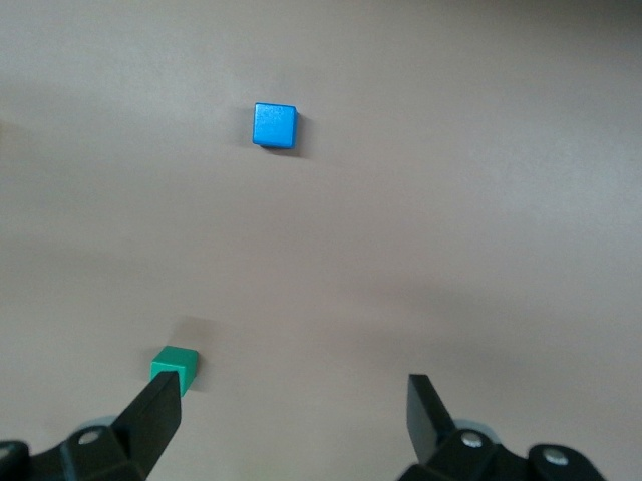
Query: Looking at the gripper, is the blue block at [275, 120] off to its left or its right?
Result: Left.
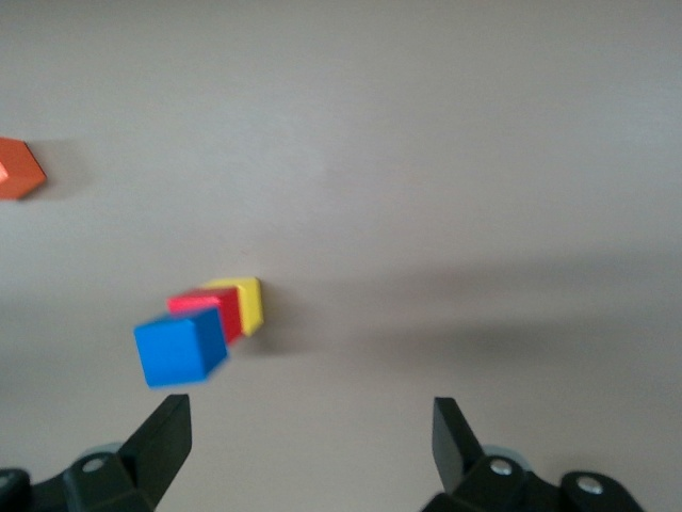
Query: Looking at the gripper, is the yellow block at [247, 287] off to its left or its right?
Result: Left.
